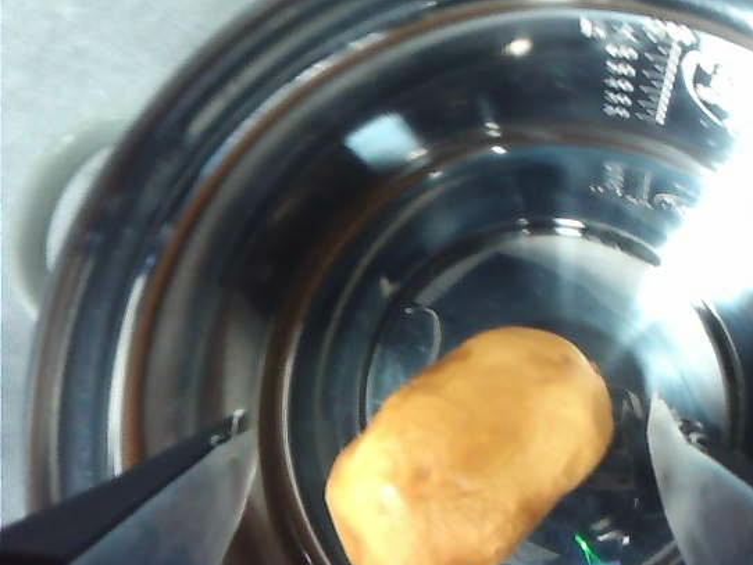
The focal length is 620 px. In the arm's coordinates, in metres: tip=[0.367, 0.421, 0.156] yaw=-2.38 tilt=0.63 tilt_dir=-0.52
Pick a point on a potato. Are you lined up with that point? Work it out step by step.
Potato: pixel (474, 449)
Going straight down, the gripper lands at: (477, 432)
Offset right in the image ≈ -0.001 m
Offset up in the image ≈ -0.004 m
Image right, in the arm's axes = (cos(yaw), sin(yaw)) = (cos(-2.38), sin(-2.38)) = (-0.724, -0.690)
Image up, in the arm's axes = (-sin(yaw), cos(yaw)) = (0.690, -0.724)
Move = offset right · image right + offset up · image up = -0.001 · (-0.724, -0.690) + (-0.004) · (0.690, -0.724) = (-0.002, 0.004) m
Goal = tip + move = (0.367, 0.421) + (-0.002, 0.004) = (0.365, 0.425) m
Length of the move = √((-0.002)² + 0.004²) = 0.004 m
Lined up (within 0.02 m)? 0.004 < 0.02, so yes
